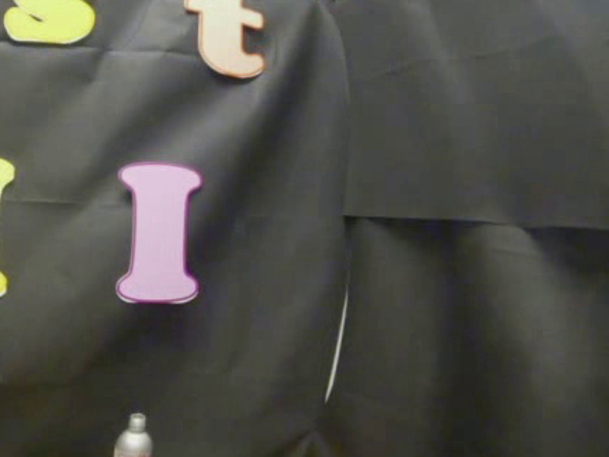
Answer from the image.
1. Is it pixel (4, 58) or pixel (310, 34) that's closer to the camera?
pixel (4, 58)
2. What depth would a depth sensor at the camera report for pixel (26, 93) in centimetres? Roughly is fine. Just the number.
76
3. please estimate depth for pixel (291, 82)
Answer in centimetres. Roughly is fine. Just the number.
110
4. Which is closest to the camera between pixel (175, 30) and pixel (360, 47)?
pixel (175, 30)
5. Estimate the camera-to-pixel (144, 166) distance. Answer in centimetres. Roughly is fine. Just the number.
83
